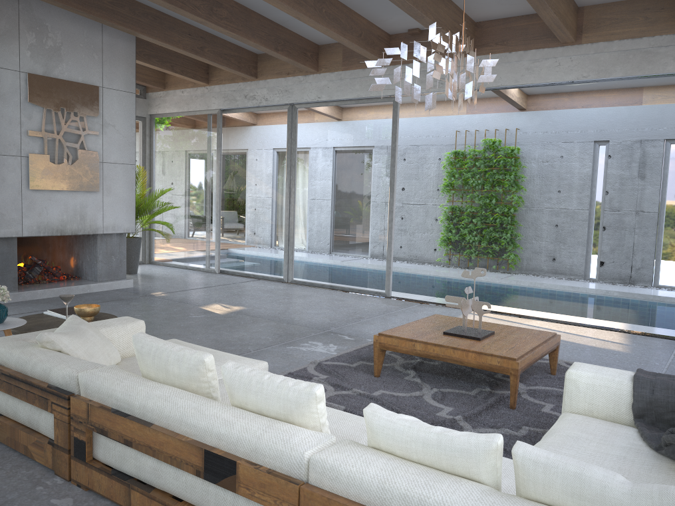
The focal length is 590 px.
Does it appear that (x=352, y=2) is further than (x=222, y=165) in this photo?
No

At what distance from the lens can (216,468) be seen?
7.13 feet

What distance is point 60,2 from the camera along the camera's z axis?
6.50m

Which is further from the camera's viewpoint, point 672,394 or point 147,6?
point 147,6

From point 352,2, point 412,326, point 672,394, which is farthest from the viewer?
point 352,2

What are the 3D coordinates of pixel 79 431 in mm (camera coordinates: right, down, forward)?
(-1175, 815, 2686)

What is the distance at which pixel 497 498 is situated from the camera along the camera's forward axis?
1.69 meters

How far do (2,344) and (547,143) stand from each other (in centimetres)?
985

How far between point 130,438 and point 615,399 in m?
2.32

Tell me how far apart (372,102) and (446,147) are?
4207mm

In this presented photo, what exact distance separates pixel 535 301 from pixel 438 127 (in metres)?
4.83

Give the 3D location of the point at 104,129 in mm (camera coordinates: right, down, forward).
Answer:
(-3056, -1624, 7739)

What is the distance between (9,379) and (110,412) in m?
0.86

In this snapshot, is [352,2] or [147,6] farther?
[147,6]

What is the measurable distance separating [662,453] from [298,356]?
3.03 meters

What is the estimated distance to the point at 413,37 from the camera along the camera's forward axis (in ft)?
24.8

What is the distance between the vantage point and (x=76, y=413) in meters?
2.69

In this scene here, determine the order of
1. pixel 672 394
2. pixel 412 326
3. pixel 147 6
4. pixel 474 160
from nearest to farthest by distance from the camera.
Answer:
pixel 672 394, pixel 412 326, pixel 147 6, pixel 474 160

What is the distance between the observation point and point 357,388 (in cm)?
421

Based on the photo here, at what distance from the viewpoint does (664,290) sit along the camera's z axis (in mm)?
9705

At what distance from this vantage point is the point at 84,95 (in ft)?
24.3

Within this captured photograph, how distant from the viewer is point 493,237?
11.4m

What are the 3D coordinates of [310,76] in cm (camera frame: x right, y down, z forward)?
(-40, -256, 855)
